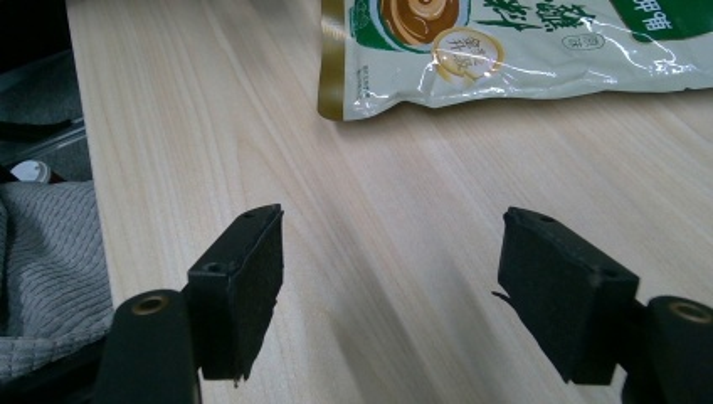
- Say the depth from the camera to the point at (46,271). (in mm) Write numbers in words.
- two hundred thirty-nine millimetres
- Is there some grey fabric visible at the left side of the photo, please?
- Yes, there is.
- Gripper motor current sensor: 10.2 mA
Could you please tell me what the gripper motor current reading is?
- 10.2 mA
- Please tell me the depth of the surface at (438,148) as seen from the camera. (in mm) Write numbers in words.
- one hundred fifty-two millimetres
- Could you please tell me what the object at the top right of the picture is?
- It is a shiny plastic package with green and gold printing on it.
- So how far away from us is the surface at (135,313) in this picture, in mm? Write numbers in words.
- sixty-one millimetres
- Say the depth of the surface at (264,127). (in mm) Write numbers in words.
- one hundred seventy millimetres
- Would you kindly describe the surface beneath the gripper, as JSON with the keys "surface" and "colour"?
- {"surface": "wood-grain tabletop", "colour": "light beige"}
